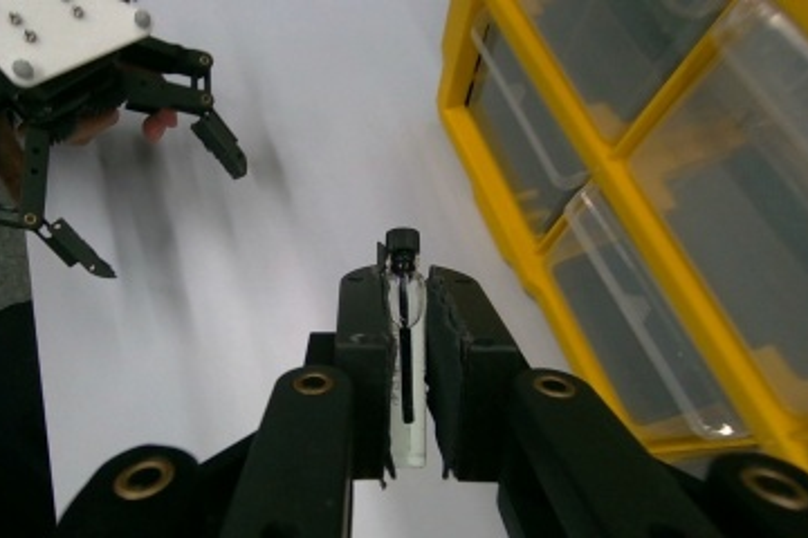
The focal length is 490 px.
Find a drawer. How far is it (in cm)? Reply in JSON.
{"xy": [685, 402], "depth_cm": 19.8}
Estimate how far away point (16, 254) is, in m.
1.046
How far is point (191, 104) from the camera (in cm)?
27.3
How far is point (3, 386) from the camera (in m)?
0.362
